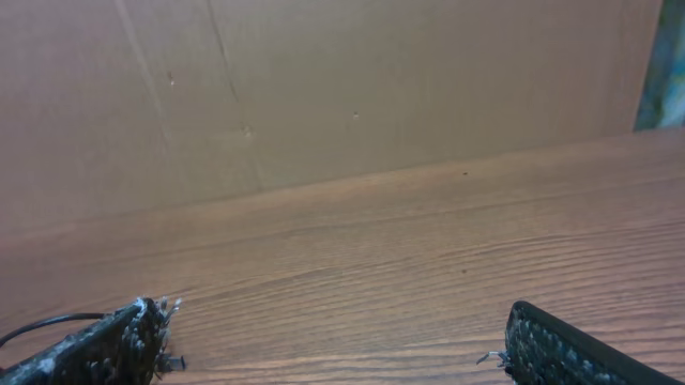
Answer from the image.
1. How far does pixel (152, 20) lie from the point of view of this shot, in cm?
53.5 cm.
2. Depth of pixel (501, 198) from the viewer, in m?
0.479 m.
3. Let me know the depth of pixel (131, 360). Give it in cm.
8.0 cm.
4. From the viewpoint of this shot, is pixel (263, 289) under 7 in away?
No.
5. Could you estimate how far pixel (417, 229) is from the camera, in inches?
17.6 in.
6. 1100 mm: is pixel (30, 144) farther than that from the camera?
No.
